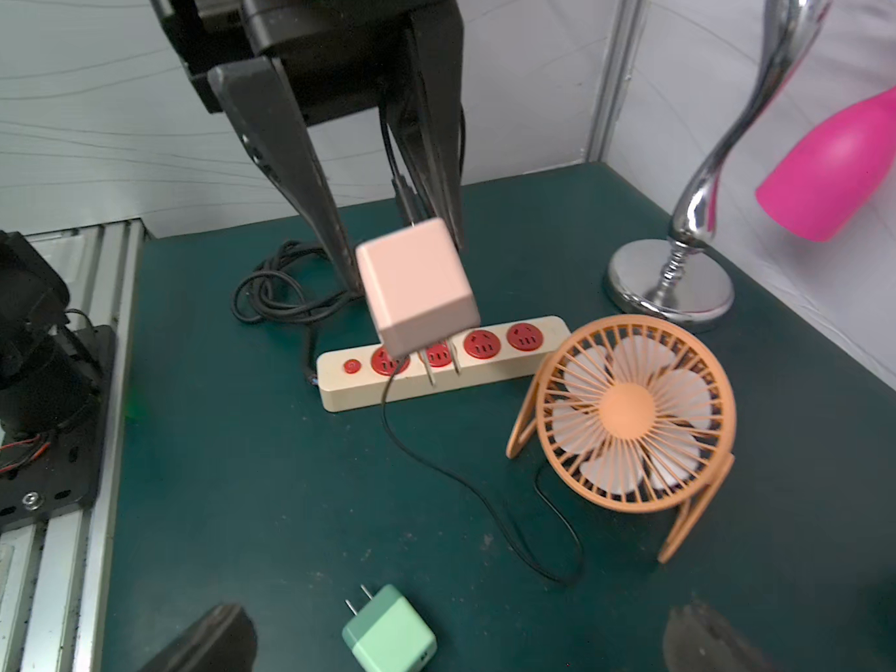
After spinning the image half a turn, is the orange desk fan on the right-hand side?
A: no
B: yes
A
In a depth visualization where nearer surfaces are drawn brighter, which would appear brighter, the power strip or the pink plug block at 418,290?
A: the pink plug block
B: the power strip
A
Panning a tight window horizontally from the orange desk fan toward the pink plug block at 418,290: is that a pan to the right or left?
A: left
B: right
A
Starting a slow upward pan at the bottom of the picture, which would a viewer see before the other: the orange desk fan or the pink plug block at 418,290?
A: the orange desk fan
B: the pink plug block
A
